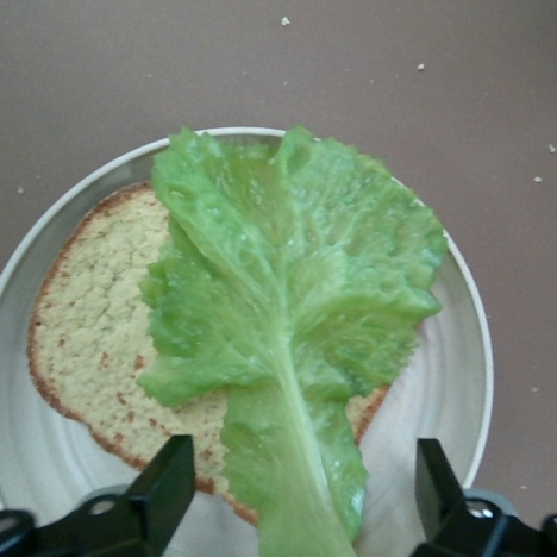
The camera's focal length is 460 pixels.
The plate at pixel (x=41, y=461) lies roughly 11.0 cm from the fingertips.
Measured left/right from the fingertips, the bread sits 8.4 cm left.
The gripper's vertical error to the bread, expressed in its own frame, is 3.5 cm up.
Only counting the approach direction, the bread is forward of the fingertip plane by 1.8 cm.
